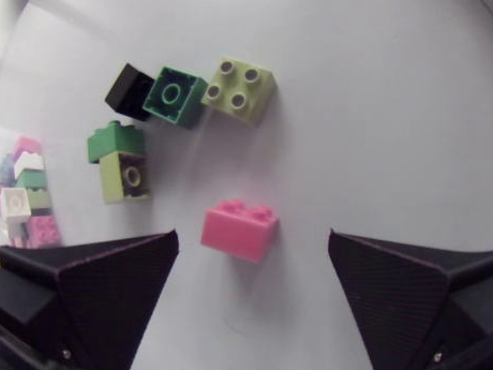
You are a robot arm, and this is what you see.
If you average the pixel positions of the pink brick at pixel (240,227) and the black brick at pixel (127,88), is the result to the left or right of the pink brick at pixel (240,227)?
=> left
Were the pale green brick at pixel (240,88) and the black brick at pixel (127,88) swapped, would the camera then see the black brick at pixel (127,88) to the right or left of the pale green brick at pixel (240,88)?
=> right
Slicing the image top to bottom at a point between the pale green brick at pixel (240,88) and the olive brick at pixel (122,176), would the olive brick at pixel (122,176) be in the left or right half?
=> left
